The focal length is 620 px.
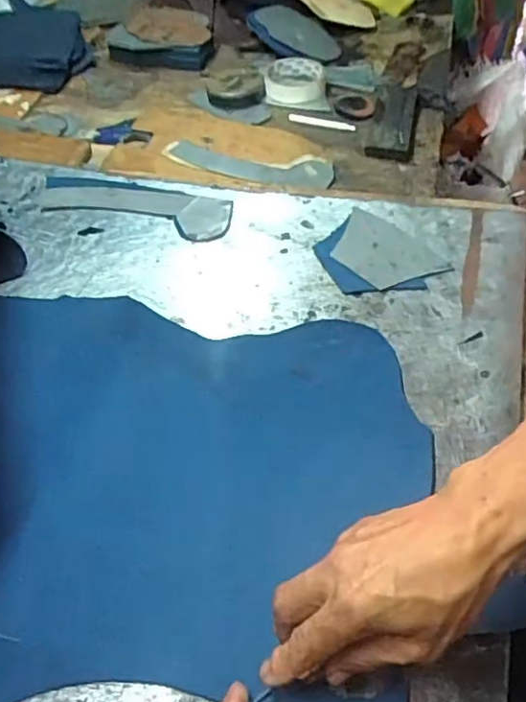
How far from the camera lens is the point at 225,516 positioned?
0.468 metres

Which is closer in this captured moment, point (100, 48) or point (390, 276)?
point (390, 276)

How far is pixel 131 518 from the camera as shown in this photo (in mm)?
462

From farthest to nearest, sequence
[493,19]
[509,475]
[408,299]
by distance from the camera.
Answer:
[493,19] > [408,299] > [509,475]

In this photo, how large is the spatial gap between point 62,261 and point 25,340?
114 millimetres

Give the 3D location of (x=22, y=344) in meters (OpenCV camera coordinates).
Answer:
(-0.218, -0.006, 0.564)

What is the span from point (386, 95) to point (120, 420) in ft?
1.977

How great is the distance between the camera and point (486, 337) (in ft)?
1.748

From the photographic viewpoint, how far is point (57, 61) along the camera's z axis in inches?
35.02

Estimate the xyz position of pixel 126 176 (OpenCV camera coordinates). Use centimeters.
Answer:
(-15.9, -20.3, 72.4)

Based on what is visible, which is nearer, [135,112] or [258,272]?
[258,272]

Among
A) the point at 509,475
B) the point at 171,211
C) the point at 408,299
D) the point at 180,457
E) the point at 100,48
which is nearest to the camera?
the point at 509,475

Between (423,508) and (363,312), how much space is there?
0.250 meters

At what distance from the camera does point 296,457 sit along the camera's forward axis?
1.612ft

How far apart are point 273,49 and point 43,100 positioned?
363 millimetres

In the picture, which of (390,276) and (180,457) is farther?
(390,276)

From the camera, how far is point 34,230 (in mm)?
681

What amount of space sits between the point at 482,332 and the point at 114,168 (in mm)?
479

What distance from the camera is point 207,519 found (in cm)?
46.6

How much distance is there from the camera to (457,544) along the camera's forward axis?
12.80 inches

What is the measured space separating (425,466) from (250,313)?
0.213 m

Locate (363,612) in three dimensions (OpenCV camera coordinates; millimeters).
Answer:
(52, 134, 322)

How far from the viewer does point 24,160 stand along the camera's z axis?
0.754 metres
